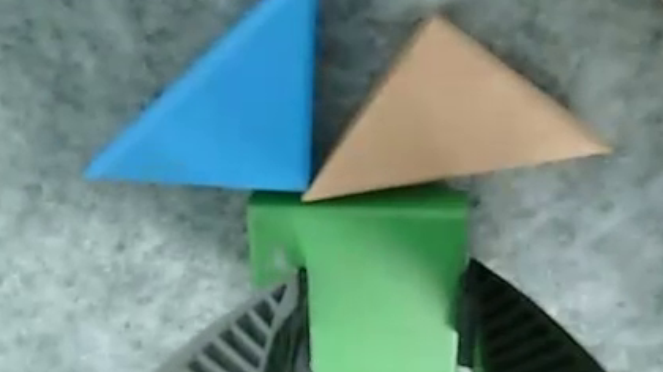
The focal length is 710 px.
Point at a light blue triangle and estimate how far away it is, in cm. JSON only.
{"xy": [239, 101], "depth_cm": 9.4}
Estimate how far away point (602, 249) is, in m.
0.119
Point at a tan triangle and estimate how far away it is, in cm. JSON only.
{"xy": [441, 114], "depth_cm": 9.7}
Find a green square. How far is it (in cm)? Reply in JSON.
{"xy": [371, 267], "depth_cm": 11.0}
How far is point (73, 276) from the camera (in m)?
0.114
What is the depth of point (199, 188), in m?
0.109
